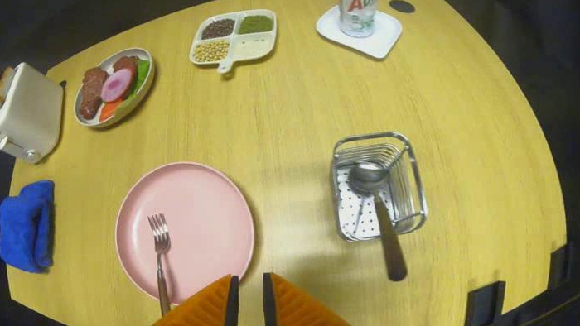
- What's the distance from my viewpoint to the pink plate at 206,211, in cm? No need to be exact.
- Around 31 centimeters
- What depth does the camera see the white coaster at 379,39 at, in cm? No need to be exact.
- Around 40 centimeters
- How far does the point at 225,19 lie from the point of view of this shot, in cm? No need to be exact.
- Around 45 centimeters
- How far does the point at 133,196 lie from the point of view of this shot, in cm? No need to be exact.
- Around 31 centimeters
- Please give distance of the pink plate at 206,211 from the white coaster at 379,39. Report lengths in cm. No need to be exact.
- Around 42 centimeters
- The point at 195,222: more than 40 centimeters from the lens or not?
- Nope
